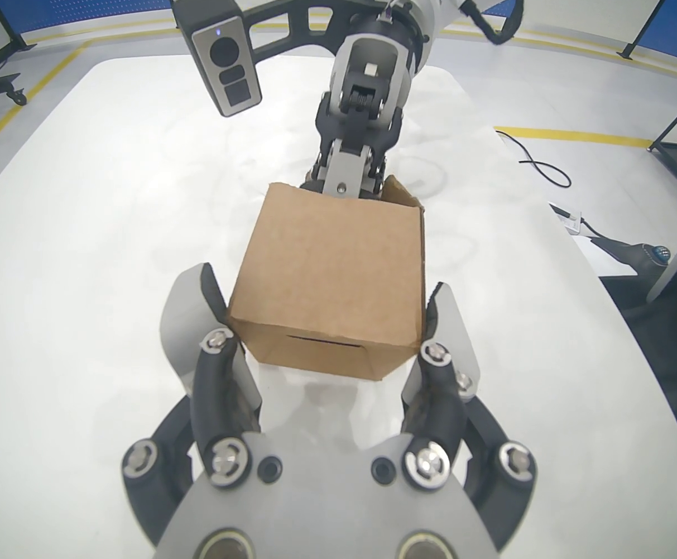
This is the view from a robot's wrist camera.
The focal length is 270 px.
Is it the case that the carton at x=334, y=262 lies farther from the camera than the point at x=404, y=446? Yep.
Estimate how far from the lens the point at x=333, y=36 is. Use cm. 18.1cm.
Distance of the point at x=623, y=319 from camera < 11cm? Nope.
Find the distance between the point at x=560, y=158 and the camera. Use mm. 1399mm.
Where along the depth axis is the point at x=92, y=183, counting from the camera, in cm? 24.5cm.
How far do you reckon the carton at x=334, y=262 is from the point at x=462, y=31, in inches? 136.1in.
